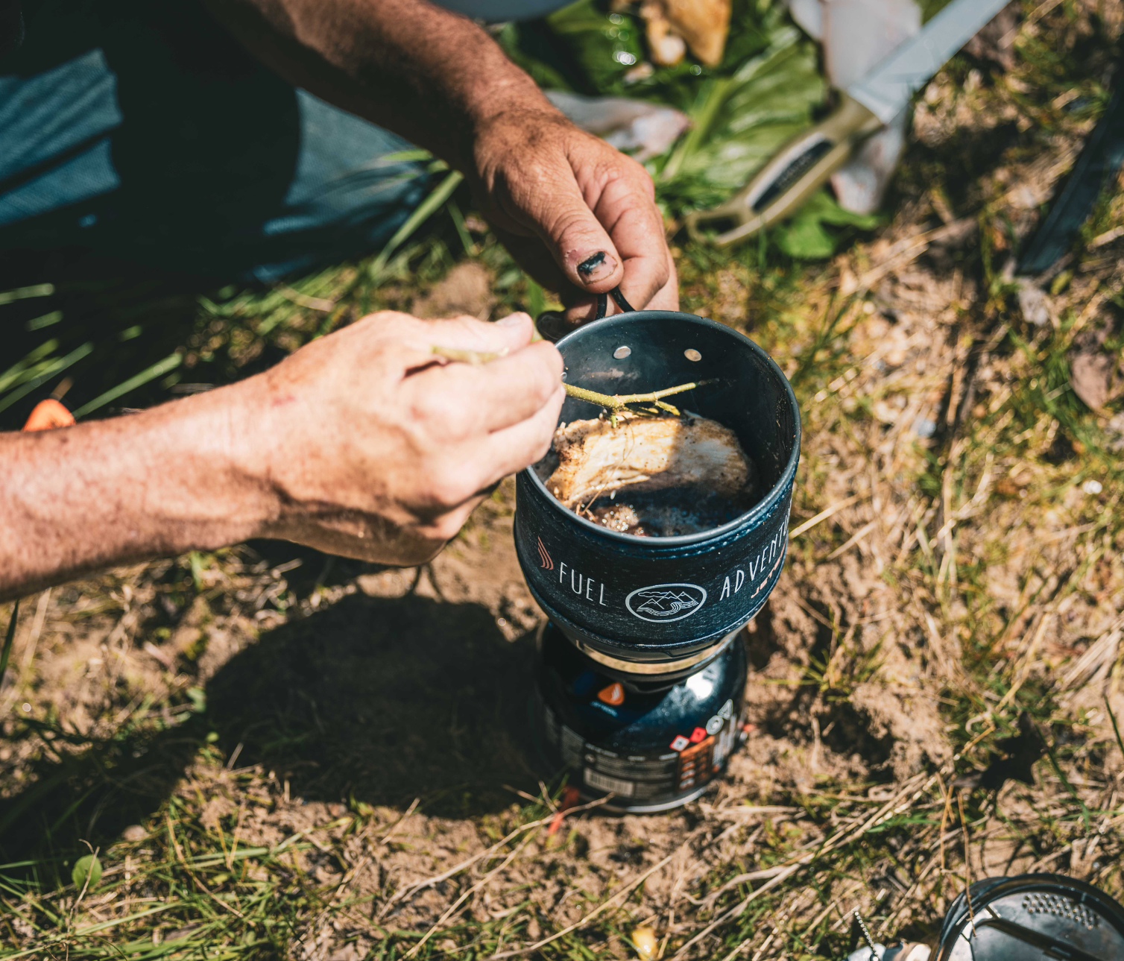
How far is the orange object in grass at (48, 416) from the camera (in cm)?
185.8
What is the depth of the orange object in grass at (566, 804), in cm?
236.7
